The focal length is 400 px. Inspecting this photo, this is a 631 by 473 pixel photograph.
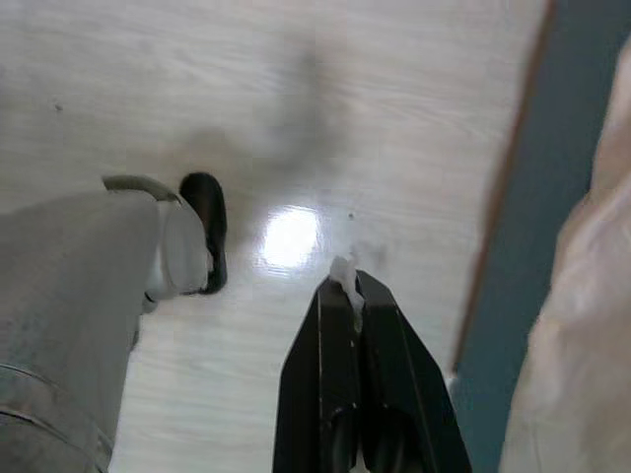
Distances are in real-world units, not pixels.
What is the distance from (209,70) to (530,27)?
47.1 centimetres

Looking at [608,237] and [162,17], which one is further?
[162,17]

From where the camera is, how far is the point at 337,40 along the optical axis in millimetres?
567

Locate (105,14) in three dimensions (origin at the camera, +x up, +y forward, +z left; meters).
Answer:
(0.301, 0.547, 0.292)

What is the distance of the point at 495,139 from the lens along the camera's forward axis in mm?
595

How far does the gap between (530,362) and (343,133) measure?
397mm

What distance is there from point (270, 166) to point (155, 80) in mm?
199

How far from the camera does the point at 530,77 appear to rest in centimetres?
58.9

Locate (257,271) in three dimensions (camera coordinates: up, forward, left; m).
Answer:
(-0.058, 0.589, 0.086)

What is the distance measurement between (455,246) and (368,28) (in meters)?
0.346

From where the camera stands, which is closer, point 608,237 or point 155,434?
point 608,237

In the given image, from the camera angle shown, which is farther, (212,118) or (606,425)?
(212,118)

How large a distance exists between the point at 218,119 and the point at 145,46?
14.1 cm

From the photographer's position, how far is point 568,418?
0.238 metres

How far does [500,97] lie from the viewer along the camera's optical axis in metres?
0.588

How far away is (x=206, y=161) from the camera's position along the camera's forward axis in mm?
572

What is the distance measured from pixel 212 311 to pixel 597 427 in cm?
49.1

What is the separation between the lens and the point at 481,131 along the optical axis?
59.2cm

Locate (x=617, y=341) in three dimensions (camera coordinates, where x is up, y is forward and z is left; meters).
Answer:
(-0.060, 0.218, -0.166)

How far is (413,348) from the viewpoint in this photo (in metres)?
0.075

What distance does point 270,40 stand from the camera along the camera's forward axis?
56.1cm
